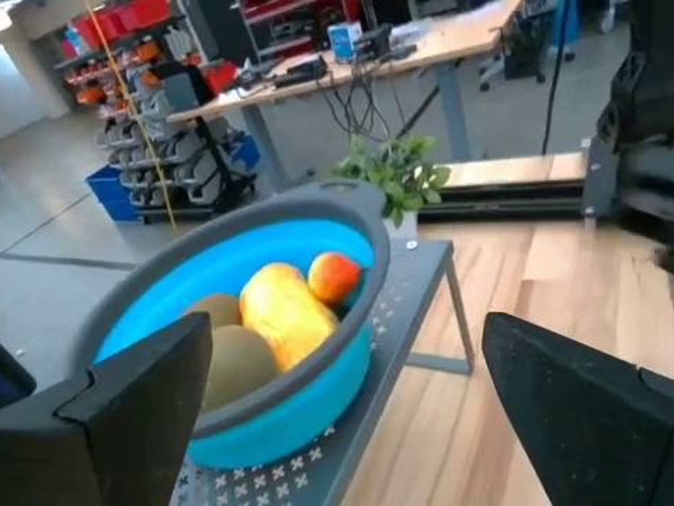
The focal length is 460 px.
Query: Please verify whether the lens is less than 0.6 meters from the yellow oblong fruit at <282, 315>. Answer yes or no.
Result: Yes.
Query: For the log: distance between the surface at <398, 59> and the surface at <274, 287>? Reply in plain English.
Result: It's about 1.78 meters.
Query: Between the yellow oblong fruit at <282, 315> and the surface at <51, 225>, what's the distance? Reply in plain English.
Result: About 4.59 meters apart.
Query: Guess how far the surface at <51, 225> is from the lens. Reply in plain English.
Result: Its depth is about 4.03 meters.
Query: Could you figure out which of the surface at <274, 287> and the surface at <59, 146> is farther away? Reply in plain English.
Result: It's the surface at <59, 146>.
